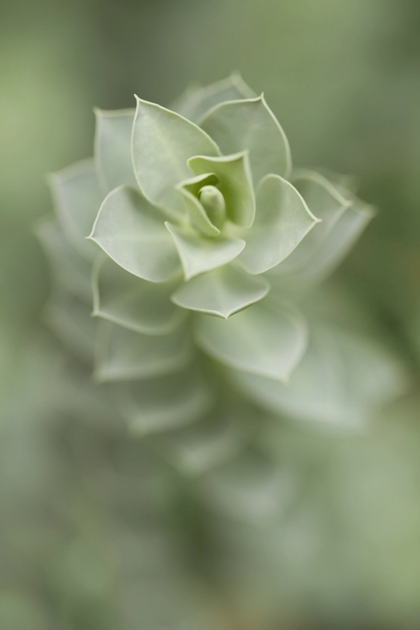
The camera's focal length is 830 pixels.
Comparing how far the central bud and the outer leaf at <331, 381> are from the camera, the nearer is the central bud.
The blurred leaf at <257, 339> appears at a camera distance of 4 inches.
